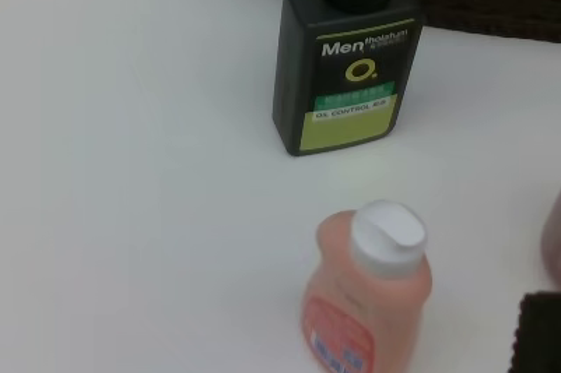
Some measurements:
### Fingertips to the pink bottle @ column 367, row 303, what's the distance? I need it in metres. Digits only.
0.269

